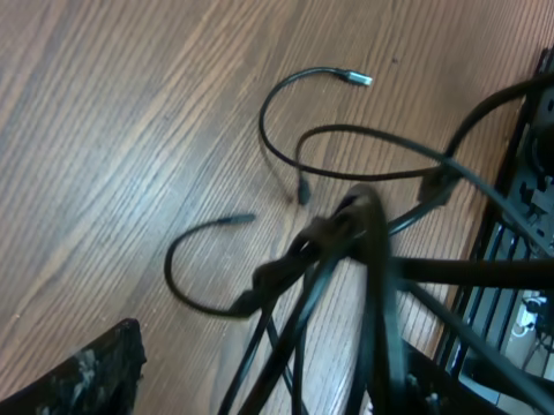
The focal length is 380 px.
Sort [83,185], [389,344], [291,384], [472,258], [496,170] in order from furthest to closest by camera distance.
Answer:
[496,170], [472,258], [291,384], [83,185], [389,344]

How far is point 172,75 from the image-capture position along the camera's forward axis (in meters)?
0.35

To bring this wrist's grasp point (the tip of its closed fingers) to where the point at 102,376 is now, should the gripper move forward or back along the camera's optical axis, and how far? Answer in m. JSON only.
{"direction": "back", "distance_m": 0.025}

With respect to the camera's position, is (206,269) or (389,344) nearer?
(389,344)

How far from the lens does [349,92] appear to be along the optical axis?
40.2 cm

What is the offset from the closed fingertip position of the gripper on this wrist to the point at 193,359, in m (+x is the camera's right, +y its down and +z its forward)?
(-0.068, 0.099, 0.229)

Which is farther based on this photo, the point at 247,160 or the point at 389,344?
the point at 247,160

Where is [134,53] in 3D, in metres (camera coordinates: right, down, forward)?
(-0.133, -0.144, 0.342)

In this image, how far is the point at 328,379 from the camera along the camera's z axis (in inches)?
14.04

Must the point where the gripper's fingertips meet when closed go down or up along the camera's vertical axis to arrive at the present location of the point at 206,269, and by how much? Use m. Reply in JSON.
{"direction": "down", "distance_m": 0.022}

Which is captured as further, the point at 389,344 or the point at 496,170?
the point at 496,170

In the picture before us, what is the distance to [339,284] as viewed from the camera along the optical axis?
1.220ft

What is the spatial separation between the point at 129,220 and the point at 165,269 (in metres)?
0.05

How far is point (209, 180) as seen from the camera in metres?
0.35

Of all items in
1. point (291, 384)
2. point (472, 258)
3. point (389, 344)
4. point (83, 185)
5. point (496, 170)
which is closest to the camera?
point (389, 344)

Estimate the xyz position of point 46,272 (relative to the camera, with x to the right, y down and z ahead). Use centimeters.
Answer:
(-19.0, 5.4, 29.9)

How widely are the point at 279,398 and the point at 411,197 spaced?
0.24 meters

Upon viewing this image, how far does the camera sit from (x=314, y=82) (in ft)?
1.29

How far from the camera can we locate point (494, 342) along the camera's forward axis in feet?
1.28

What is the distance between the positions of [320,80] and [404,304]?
24.9 cm

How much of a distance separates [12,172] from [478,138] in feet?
1.57

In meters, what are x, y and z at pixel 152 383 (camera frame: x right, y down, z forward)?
(-0.105, 0.149, 0.312)

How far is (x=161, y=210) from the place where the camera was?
33.2 cm

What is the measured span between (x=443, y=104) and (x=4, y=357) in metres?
0.49

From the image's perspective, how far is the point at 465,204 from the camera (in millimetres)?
426

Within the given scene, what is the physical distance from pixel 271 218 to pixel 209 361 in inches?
5.53

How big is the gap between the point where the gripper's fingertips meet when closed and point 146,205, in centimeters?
26.1
